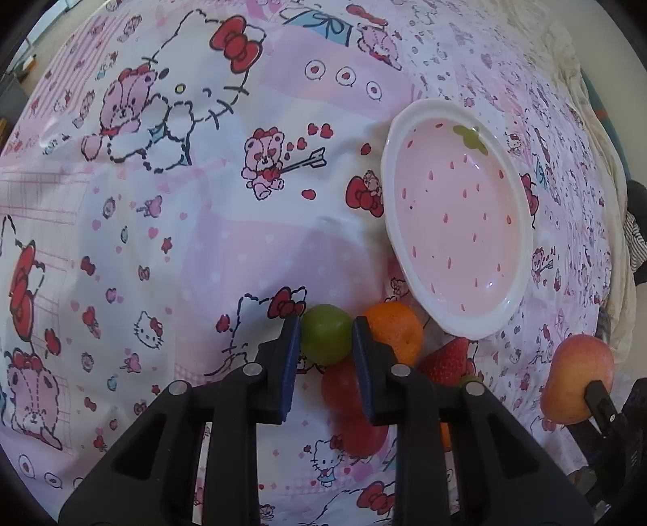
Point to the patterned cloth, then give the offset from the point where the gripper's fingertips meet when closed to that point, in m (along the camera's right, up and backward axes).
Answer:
(162, 243), offset (-0.075, 0.042, 0.033)

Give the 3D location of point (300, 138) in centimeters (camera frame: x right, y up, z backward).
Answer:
(-1.5, 7.4, -13.9)

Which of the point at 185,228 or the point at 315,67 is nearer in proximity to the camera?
the point at 185,228

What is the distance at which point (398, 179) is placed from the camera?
162 millimetres

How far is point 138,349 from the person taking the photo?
0.310ft

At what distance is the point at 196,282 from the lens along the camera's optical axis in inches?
4.07

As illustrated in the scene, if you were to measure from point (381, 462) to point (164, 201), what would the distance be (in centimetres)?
21.2

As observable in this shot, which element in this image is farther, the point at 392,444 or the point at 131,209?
the point at 392,444

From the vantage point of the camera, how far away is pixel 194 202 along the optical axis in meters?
0.11

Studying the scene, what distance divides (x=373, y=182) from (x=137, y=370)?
0.18m

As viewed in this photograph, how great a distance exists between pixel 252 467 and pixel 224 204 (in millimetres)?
117

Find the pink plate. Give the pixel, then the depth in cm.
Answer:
(457, 219), 19.0 cm

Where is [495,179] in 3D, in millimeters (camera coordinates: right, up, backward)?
(177, 83, -204)

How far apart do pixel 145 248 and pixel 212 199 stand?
4.3 cm

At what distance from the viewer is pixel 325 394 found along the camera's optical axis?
4.89 inches

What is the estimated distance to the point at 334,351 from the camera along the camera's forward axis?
11.7 cm

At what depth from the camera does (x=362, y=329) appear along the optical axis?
107 millimetres

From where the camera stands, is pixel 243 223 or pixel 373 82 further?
pixel 373 82

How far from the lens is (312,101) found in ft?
0.45

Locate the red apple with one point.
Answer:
(578, 380)
